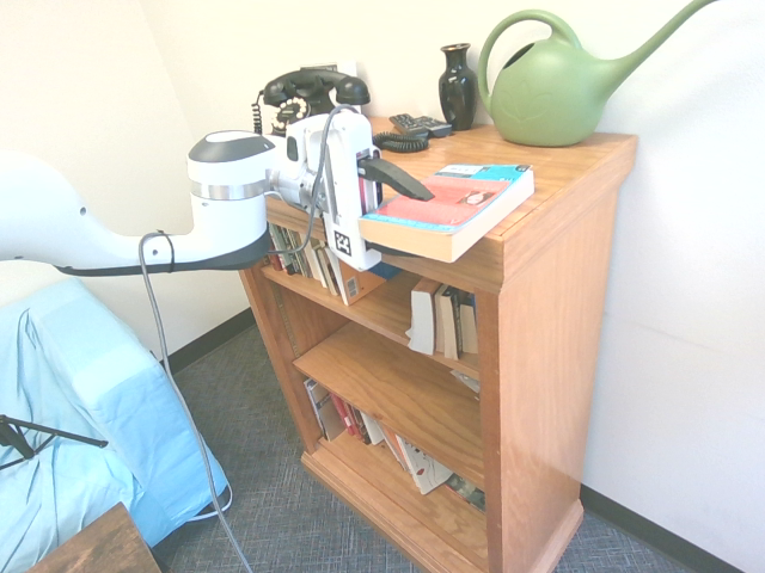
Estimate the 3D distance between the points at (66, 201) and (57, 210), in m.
0.01
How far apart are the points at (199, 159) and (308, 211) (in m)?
0.14
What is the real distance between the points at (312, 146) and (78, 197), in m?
0.26
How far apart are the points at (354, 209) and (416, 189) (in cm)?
10.6
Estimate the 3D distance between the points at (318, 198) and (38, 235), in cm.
29.8
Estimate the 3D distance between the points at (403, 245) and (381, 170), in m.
0.09
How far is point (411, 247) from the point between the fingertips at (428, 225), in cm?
4.1
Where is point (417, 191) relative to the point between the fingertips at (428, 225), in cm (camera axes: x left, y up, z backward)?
1.4, 3.1, 2.9
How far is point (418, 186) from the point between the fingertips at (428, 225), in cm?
4.5
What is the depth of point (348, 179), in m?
0.55
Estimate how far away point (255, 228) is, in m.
0.62
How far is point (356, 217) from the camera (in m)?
0.57
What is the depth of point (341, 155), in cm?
53.4
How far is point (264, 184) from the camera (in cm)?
61.6
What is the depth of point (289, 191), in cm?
60.5
